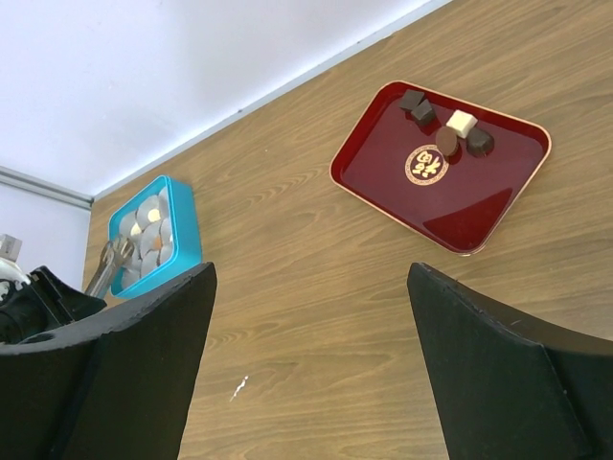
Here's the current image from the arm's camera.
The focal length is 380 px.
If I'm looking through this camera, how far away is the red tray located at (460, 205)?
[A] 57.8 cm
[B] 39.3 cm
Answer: [B]
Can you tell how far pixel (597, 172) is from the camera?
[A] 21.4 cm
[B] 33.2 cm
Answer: [B]
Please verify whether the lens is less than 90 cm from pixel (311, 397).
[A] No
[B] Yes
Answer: [B]
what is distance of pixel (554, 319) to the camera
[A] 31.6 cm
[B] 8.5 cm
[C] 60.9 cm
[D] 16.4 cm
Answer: [A]
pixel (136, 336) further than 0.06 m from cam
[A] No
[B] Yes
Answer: [B]
